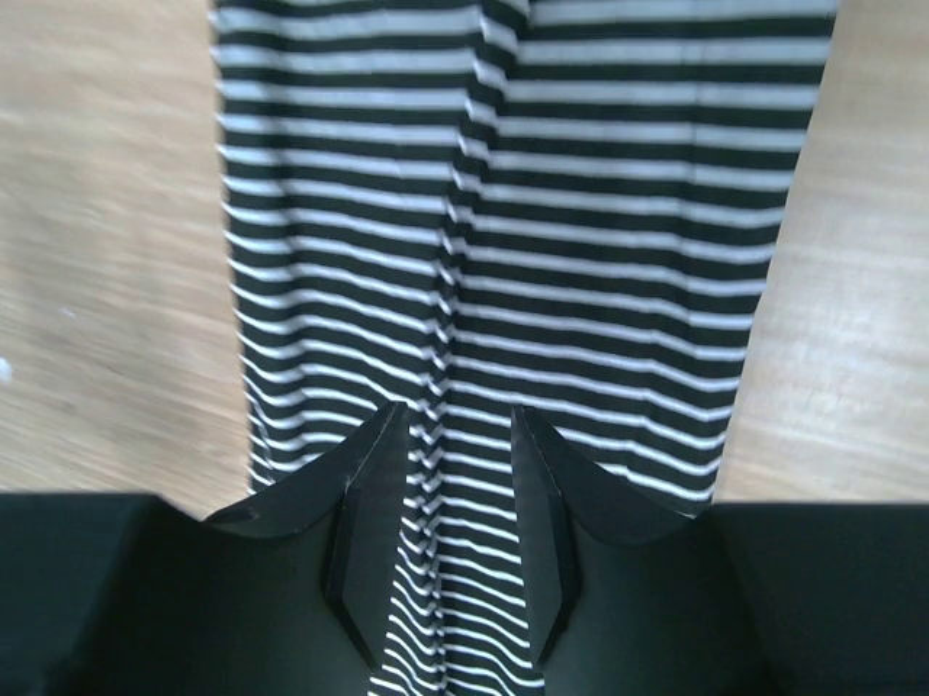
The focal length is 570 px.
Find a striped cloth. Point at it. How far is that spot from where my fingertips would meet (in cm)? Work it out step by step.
Where the fingertips would meet: pixel (455, 416), depth: about 14.9 cm
Striped cloth: pixel (498, 203), depth: about 17.0 cm
Ahead = object depth - fingertip depth = 17.0 - 14.9 = 2.1 cm
Right of the fingertips: about 1.2 cm
Down from the fingertips: about -6.1 cm
Total distance = sqrt(ahead^2 + right^2 + down^2) = sqrt(2.1^2 + 1.2^2 + (-6.1)^2) = 6.6 cm
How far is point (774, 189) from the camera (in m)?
0.142
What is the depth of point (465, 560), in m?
0.222
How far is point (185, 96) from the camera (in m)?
0.202
